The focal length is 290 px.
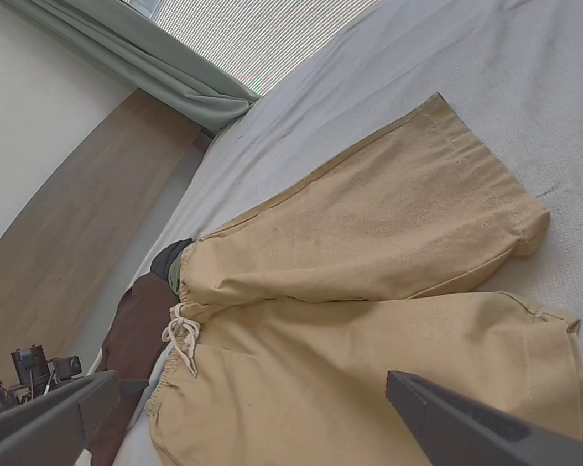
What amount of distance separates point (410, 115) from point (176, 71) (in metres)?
1.157

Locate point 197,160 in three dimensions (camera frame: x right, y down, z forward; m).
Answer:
(-0.445, -0.352, 1.307)

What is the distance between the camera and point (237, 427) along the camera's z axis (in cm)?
23.1

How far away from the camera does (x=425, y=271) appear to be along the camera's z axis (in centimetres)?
17.3

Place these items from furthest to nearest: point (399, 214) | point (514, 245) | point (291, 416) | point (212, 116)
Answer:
point (212, 116)
point (399, 214)
point (291, 416)
point (514, 245)

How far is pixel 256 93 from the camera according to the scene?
4.047 ft

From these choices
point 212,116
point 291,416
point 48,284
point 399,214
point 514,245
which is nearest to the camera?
point 514,245

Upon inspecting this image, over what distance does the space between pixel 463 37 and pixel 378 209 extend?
1.021ft

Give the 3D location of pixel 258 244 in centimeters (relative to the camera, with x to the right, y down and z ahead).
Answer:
(-4.0, 1.4, 34.5)

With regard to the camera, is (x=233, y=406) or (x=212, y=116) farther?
(x=212, y=116)

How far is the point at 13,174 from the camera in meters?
0.743

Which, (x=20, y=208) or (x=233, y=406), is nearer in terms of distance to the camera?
(x=233, y=406)

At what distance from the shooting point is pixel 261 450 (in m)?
0.188

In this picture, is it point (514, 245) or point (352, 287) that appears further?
point (352, 287)

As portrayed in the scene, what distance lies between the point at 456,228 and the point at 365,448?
0.152 metres

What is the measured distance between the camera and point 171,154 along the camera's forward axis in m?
1.209

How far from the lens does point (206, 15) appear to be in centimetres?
97.8

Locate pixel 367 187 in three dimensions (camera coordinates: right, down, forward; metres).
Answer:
(0.078, -0.046, 0.291)

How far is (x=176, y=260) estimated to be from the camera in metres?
0.558

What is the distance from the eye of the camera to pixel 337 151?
1.348 ft

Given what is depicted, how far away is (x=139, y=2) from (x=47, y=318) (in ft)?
4.467

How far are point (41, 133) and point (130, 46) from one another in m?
0.533

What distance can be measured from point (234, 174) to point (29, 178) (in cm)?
82.6
